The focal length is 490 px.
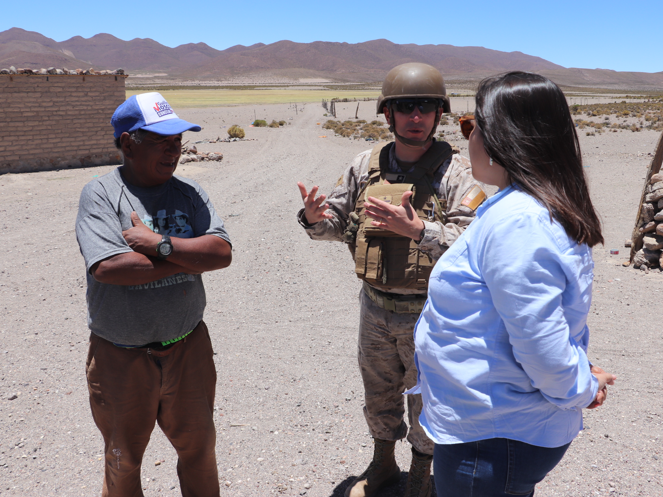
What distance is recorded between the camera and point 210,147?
19.4 meters

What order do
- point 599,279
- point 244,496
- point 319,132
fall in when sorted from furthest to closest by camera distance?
point 319,132, point 599,279, point 244,496

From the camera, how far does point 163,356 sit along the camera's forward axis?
209 cm

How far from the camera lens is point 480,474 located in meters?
1.39

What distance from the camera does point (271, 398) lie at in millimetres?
3772

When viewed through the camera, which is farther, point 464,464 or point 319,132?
point 319,132

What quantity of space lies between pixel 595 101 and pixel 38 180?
65111 millimetres

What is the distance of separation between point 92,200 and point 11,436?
7.49ft

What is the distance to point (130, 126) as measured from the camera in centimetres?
201

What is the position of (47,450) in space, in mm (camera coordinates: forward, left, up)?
(3155, 1805, -1283)

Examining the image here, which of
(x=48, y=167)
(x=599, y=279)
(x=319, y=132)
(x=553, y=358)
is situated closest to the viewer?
(x=553, y=358)

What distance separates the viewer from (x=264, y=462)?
120 inches

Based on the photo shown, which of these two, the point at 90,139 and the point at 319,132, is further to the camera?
the point at 319,132

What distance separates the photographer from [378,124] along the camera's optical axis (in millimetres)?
31244

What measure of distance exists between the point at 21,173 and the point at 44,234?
739 cm

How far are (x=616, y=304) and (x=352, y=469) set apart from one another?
4.09 m

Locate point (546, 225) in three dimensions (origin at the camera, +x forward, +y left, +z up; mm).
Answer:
(1221, -536, 56)

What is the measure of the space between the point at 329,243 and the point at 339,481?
17.4 feet

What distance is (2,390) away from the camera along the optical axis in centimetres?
382

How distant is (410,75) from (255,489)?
2.42 meters

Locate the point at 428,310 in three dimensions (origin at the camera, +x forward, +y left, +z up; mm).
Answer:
(1466, -290, -186)

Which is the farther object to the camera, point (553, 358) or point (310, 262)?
point (310, 262)

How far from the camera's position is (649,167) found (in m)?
6.59
